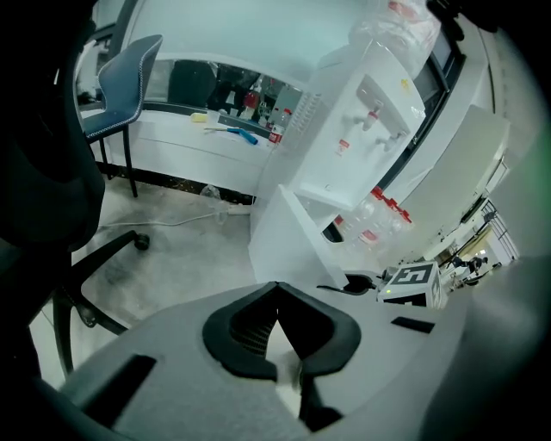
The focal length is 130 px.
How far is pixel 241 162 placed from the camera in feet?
2.053

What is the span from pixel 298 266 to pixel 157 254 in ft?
1.811

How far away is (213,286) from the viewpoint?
0.448m

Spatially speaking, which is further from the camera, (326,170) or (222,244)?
(222,244)

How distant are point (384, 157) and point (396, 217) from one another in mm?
780

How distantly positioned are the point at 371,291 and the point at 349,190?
35.2cm

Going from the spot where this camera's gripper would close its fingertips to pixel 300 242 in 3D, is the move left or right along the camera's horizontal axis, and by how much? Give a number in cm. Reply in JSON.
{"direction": "right", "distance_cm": 4.8}

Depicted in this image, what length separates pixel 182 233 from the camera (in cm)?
52.6

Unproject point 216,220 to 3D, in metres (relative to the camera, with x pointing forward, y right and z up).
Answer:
(0.637, -0.307, -0.008)

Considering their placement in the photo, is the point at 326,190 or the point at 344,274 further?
the point at 326,190

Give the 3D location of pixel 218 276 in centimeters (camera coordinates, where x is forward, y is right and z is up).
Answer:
(48.1, -23.6, -23.9)

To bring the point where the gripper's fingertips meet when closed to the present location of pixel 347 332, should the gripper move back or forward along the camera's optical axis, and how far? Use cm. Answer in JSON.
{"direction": "back", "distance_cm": 6.5}

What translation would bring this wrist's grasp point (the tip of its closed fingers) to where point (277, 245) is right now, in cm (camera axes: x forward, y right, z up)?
(26.8, -0.3, -2.7)

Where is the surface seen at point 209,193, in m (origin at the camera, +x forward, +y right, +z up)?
(0.644, -0.354, 0.135)

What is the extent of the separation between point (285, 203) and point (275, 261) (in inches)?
6.99

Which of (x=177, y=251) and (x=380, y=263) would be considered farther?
(x=380, y=263)

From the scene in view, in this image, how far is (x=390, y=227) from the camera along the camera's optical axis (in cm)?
81.7

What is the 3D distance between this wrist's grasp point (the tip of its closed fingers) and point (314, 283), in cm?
16.8

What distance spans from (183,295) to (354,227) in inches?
36.02

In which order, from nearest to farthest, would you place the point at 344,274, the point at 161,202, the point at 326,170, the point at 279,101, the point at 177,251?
1. the point at 344,274
2. the point at 326,170
3. the point at 177,251
4. the point at 161,202
5. the point at 279,101

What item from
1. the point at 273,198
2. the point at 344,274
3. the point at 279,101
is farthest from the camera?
the point at 279,101

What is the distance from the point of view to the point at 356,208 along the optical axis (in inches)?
26.86

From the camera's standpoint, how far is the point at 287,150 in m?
0.396

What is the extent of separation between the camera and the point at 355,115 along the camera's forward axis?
0.240 metres

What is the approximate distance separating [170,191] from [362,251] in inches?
56.94

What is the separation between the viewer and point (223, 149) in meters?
0.565

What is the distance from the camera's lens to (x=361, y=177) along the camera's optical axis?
14.84 inches
